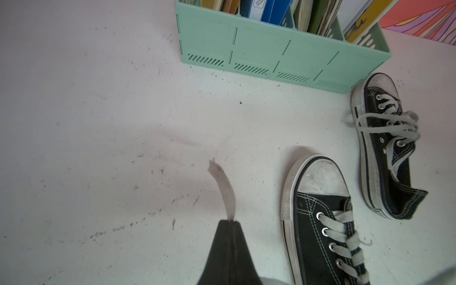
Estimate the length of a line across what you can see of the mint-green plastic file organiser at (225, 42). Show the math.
True span ≈ 32.0 cm
Edge pixels: (179, 37), (385, 61)
Span in pixels = √((385 − 179)² + (61 − 37)²) = 207 px
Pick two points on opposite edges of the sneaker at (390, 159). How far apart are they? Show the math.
True span ≈ 23.8 cm
Edge pixels: (379, 73), (398, 219)
Span in pixels = √((398 − 379)² + (219 − 73)²) = 147 px
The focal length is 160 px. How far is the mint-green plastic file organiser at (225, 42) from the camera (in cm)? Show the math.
Distance = focal length × true span / span in pixels = 160 × 32.0 / 207 = 24.7 cm
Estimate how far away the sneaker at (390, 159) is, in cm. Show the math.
Distance = focal length × true span / span in pixels = 160 × 23.8 / 147 = 25.9 cm
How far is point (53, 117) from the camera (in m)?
0.21
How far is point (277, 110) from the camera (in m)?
0.28
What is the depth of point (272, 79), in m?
0.30
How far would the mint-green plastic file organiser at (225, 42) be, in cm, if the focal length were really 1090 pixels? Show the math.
Distance = focal length × true span / span in pixels = 1090 × 32.0 / 207 = 168.5 cm
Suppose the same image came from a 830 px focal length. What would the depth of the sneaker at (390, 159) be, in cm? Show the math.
Distance = focal length × true span / span in pixels = 830 × 23.8 / 147 = 134.4 cm
